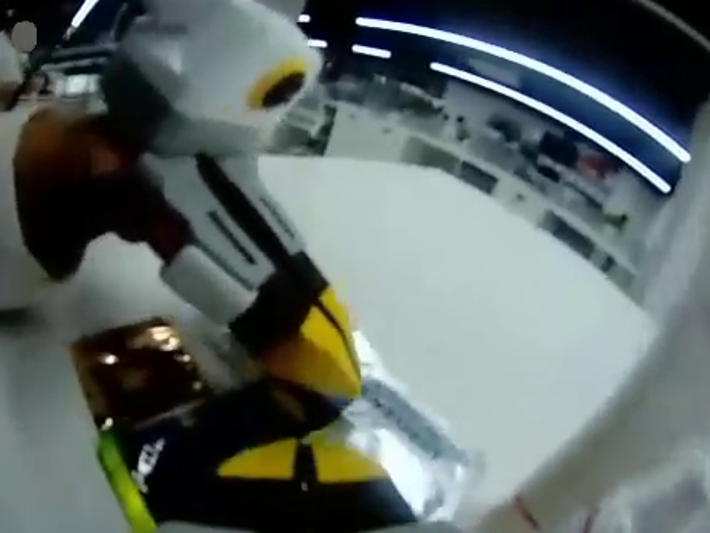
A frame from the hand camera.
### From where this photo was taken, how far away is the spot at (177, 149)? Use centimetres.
Around 10.4 centimetres.

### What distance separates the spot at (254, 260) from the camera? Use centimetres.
Approximately 11.8 centimetres.

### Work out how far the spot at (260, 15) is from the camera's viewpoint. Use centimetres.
About 8.7 centimetres.

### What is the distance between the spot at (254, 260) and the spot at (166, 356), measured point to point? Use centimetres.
Close to 8.7 centimetres.

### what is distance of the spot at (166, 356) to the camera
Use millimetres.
About 152 millimetres from the camera.

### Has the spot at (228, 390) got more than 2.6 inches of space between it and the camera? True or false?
true

